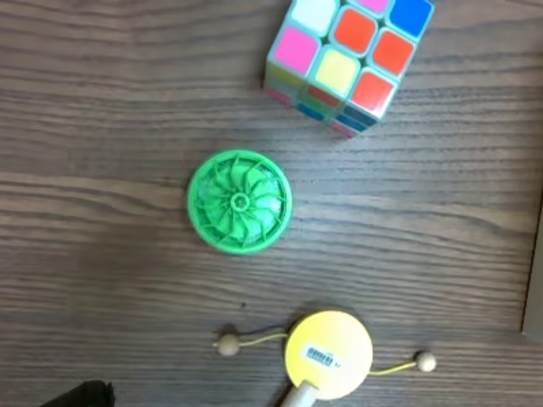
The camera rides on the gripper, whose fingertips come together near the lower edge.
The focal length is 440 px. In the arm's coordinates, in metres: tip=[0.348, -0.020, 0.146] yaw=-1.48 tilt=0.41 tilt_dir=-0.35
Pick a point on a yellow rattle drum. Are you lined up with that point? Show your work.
Yellow rattle drum: at (328, 357)
Where the gripper would land: (279, 284)
Gap right in the picture ≈ 0.027 m
Gap up in the picture ≈ -0.040 m
Picture right, in the arm's axes = (cos(yaw), sin(yaw)) = (cos(-1.48), sin(-1.48)) = (0.091, -0.996)
Picture up, in the arm's axes = (-sin(yaw), cos(yaw)) = (0.996, 0.091)
Move = gap right × picture right + gap up × picture up = 0.027 × (0.091, -0.996) + (-0.040) × (0.996, 0.091) = (-0.037, -0.031) m
Goal = tip + move = (0.348, -0.020) + (-0.037, -0.031) = (0.311, -0.051) m
Distance to move = √((-0.037)² + (-0.031)²) = 0.048 m
Lined up (within 0.02 m)? 0.048 ≥ 0.02, so no
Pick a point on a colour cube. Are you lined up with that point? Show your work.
Colour cube: at (347, 53)
Where the gripper would land: (279, 284)
Gap right in the picture ≈ 0.025 m
Gap up in the picture ≈ 0.107 m
Picture right, in the arm's axes = (cos(yaw), sin(yaw)) = (cos(-1.48), sin(-1.48)) = (0.091, -0.996)
Picture up, in the arm's axes = (-sin(yaw), cos(yaw)) = (0.996, 0.091)
Move = gap right × picture right + gap up × picture up = 0.025 × (0.091, -0.996) + 0.107 × (0.996, 0.091) = (0.109, -0.015) m
Goal = tip + move = (0.348, -0.020) + (0.109, -0.015) = (0.457, -0.035) m
Distance to move = √(0.109² + (-0.015)²) = 0.110 m
Lined up (within 0.02 m)? 0.110 ≥ 0.02, so no
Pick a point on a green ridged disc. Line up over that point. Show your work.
Green ridged disc: at (242, 204)
Where the gripper would land: (279, 284)
Gap right in the picture ≈ -0.020 m
Gap up in the picture ≈ 0.045 m
Picture right, in the arm's axes = (cos(yaw), sin(yaw)) = (cos(-1.48), sin(-1.48)) = (0.091, -0.996)
Picture up, in the arm's axes = (-sin(yaw), cos(yaw)) = (0.996, 0.091)
Move = gap right × picture right + gap up × picture up = -0.020 × (0.091, -0.996) + 0.045 × (0.996, 0.091) = (0.043, 0.024) m
Goal = tip + move = (0.348, -0.020) + (0.043, 0.024) = (0.391, 0.004) m
Distance to move = √(0.043² + 0.024²) = 0.049 m
Lined up to begin with (within 0.02 m)? 0.049 ≥ 0.02, so no
